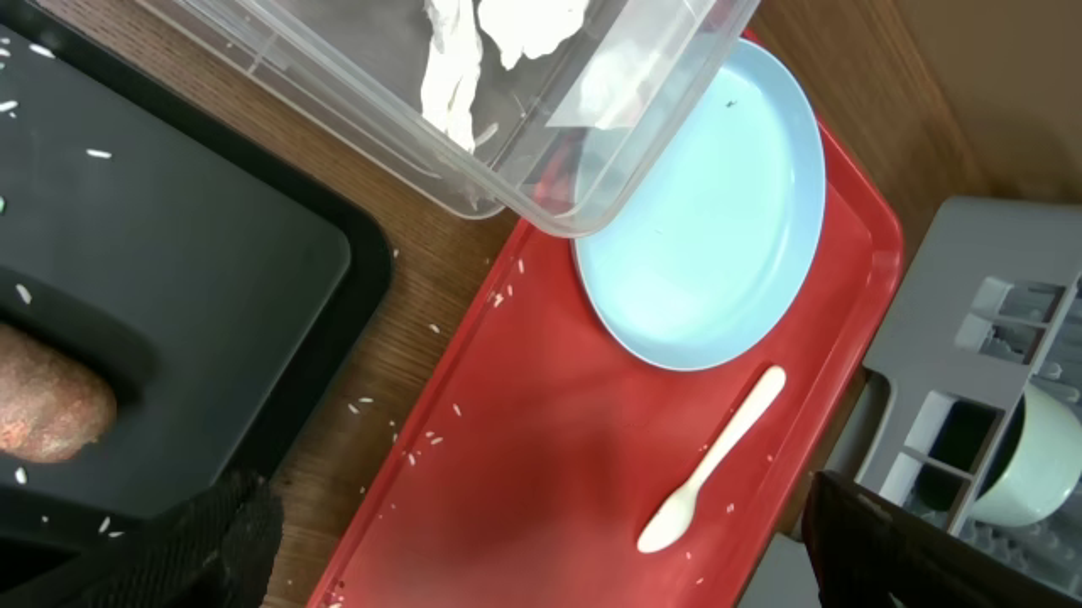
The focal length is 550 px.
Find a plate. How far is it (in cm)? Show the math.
Pixel: (710, 220)
Edges: (624, 344), (812, 114)
Span in pixels = sqrt((812 - 624)^2 + (344 - 114)^2) = 297 px
Actual span: about 18.0 cm
Distance = focal length * actual span / span in pixels = 550 * 18.0 / 297 = 33.3 cm
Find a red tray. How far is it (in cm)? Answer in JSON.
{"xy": [506, 421], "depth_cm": 29.6}
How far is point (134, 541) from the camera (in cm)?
6.7
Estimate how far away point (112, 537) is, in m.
0.220
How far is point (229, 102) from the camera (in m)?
0.210
